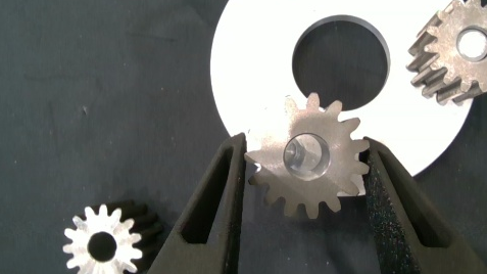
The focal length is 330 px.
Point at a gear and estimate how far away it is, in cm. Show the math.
Pixel: (465, 47)
Endpoints: (448, 7), (484, 92)
Size in pixels = √((484 - 448)² + (92 - 7)²) = 92 px
Actual size ≈ 4.0 cm
Distance = focal length · actual size / size in pixels = 330 · 4.0 / 92 = 14.3 cm
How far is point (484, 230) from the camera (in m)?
0.17
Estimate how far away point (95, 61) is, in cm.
19.1
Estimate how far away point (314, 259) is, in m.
0.18
